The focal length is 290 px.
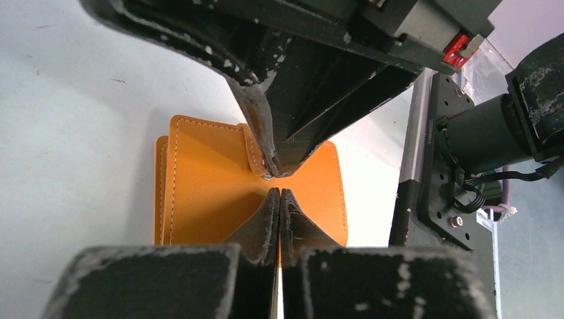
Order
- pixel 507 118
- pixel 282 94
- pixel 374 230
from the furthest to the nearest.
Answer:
pixel 507 118
pixel 374 230
pixel 282 94

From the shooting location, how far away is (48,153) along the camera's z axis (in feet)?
0.416

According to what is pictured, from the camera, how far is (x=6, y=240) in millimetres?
112

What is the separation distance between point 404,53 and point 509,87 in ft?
0.779

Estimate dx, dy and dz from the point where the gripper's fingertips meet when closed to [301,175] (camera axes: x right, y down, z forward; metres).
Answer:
(0.012, -0.009, 0.016)

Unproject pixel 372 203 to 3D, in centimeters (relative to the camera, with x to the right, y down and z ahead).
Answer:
(6.9, 3.3, 22.2)

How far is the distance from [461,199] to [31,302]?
306 mm

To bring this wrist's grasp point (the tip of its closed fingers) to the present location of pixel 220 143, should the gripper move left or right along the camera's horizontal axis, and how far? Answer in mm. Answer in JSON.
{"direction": "left", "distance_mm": 30}

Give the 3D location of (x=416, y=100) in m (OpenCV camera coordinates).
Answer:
(0.145, -0.065, 0.309)

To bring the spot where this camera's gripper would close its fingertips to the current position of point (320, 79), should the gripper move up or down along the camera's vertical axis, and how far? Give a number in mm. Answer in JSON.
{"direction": "up", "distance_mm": 45}

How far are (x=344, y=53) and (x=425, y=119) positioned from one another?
0.789 feet

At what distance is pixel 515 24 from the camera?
46.1 cm

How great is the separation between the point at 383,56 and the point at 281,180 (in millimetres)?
93

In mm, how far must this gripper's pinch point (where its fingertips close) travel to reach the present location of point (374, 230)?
101

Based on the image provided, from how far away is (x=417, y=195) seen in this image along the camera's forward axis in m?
0.249

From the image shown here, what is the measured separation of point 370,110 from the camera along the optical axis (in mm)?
113

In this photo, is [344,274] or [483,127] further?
[483,127]

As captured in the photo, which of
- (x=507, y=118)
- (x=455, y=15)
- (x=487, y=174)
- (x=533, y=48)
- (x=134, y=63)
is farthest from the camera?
(x=533, y=48)

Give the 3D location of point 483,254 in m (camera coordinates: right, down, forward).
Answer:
(0.189, 0.089, 0.268)

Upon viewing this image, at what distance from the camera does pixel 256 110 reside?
0.084 metres

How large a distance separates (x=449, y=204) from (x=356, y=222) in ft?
0.358

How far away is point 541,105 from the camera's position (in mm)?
207

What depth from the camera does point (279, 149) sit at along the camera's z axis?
0.117 metres

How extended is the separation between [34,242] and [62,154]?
3.9cm

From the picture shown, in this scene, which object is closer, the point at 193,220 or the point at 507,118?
the point at 193,220

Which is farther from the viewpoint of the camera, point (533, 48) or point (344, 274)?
point (533, 48)

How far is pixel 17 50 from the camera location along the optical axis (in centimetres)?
13.4
